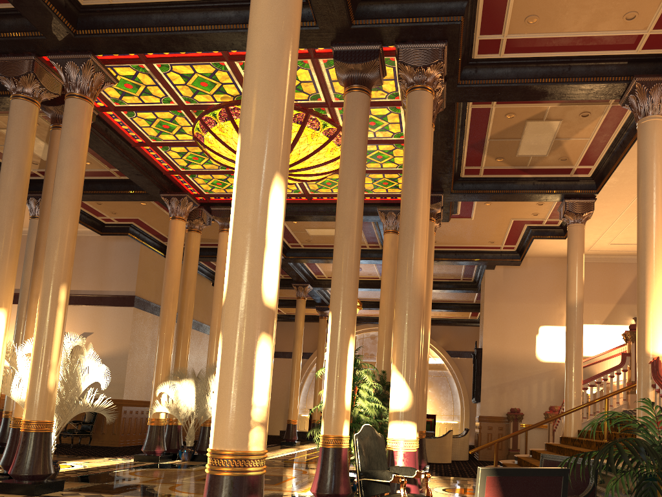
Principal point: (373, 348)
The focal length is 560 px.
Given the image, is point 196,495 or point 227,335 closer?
point 227,335

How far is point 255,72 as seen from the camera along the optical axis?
3.68 m

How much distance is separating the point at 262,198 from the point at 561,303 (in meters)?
15.1

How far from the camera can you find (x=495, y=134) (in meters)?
9.96

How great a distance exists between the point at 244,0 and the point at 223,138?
3.07 meters

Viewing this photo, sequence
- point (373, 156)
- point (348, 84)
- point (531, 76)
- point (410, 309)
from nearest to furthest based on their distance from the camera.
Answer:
point (410, 309)
point (348, 84)
point (531, 76)
point (373, 156)

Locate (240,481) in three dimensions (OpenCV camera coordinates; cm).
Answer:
(-80, 79, 337)

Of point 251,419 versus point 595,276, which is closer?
point 251,419

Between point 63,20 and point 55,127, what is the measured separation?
6.51 feet

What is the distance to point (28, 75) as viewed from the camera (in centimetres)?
775

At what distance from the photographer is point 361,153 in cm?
722

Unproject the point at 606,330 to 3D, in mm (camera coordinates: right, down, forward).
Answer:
(6894, -549, 16805)

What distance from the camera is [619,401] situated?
37.7 feet

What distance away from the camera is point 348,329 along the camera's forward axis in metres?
6.93

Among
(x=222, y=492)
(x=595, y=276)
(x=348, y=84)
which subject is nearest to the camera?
(x=222, y=492)

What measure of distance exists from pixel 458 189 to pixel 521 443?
27.7 ft

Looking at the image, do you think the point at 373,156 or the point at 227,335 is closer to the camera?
the point at 227,335

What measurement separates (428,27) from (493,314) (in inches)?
449

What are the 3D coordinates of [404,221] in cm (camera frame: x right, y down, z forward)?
(34, -159, 703)

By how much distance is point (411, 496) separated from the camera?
504 centimetres

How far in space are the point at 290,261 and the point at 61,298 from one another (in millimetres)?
10583

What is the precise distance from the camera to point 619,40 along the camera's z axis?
738 centimetres

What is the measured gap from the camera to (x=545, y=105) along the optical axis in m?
8.92
